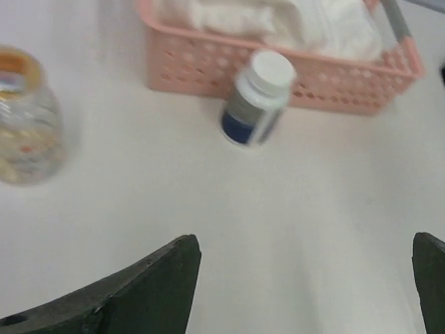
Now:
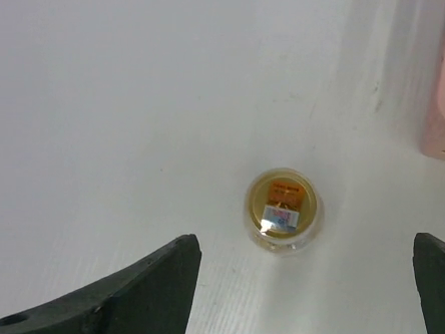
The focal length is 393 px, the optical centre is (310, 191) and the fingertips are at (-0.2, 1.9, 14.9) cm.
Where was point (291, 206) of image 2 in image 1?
[14, 71]
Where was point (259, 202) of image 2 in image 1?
out of view
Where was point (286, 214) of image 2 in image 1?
[10, 77]
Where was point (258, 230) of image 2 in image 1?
out of view
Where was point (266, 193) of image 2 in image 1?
out of view
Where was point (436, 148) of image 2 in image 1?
[157, 74]
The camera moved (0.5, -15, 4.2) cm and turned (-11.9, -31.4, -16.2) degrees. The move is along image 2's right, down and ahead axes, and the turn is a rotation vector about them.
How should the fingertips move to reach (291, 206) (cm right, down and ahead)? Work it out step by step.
Same point in image 1: (14, 71)
Lens distortion: small
With the camera's turn undone = (14, 71) rotated by (11.9, 31.4, 16.2) degrees = (305, -36)
Disparity in y = -36 - 206 = -242 px
Pixels from centre = -36 - 191 = -227 px
Depth = (focal length · move down - pixels from centre · move ahead) / disparity = (393 · (-15) - (-227) · 4.2) / (-242) = (-5895 - (-953.4)) / (-242) = -4941.6 / (-242) = 20.4 cm
Right of the camera = (x - centre x) · depth / focal length = (291 - 310) · 20.4 / 393 = -1.0 cm
Down from the camera = (y - centre y) · depth / focal length = (206 - 191) · 20.4 / 393 = 0.8 cm
From the fingertips = (right, down, depth) - fingertips = (-1.0, 0.8, 20.4) - (-0.2, 1.9, 14.9) = (-0.8, -1.1, 5.5) cm
Is that point where the fingertips would close? no
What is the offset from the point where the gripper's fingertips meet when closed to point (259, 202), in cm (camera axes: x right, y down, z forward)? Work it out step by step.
Same point in image 1: out of view, so can't triangulate
Estimated depth ≈ 20.2 cm
Right of the camera = (x - centre x) · depth / focal length = (259 - 310) · 20.2 / 393 = -2.6 cm
Down from the camera = (y - centre y) · depth / focal length = (202 - 191) · 20.2 / 393 = 0.6 cm
From the fingertips = (right, down, depth) - fingertips = (-2.6, 0.6, 20.2) - (-0.2, 1.9, 14.9) = (-2.4, -1.3, 5.3) cm
Is that point where the fingertips would close? no
